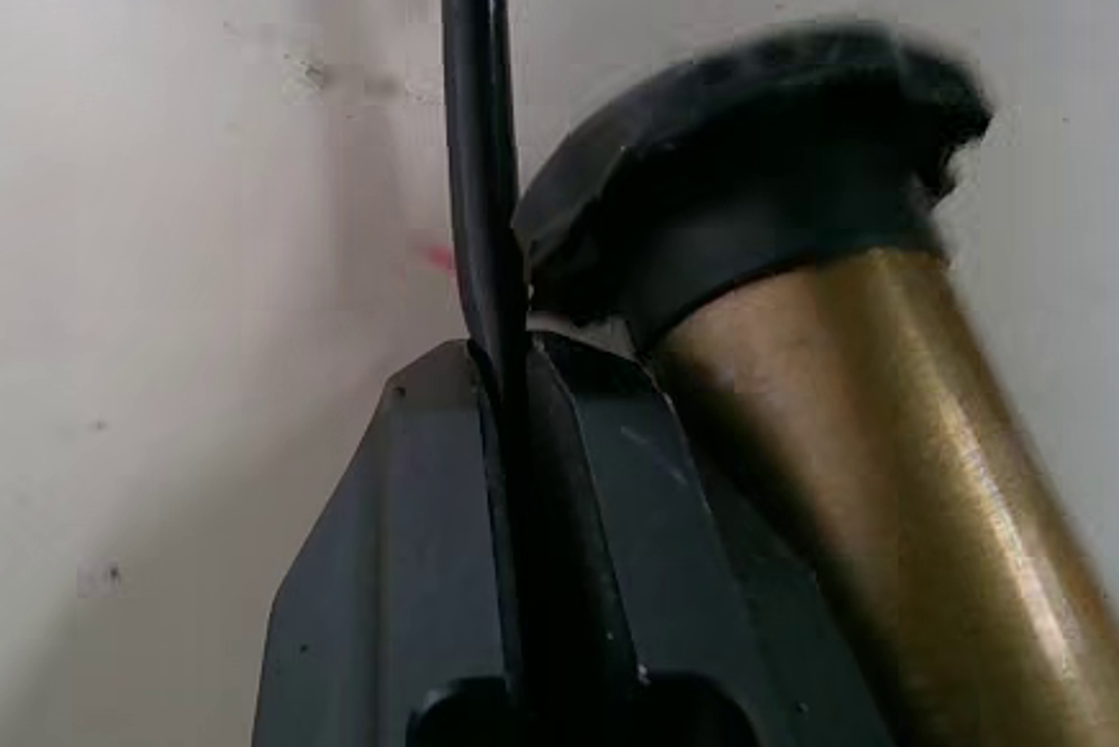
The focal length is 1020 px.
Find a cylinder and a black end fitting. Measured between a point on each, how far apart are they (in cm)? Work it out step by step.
Cylinder: at (835, 373), depth ≈ 8.5 cm
Black end fitting: at (784, 152), depth ≈ 9.2 cm
Difference in the image plane ≈ 1.9 cm
Depth difference = 9.2 - 8.5 = 0.7 cm
Distance = √(difference in the image plane² + depth difference²) = √(1.9² + 0.7²) = 2.0 cm
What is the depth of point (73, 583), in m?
0.096
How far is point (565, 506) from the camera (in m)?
0.073
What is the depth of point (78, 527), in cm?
9.8
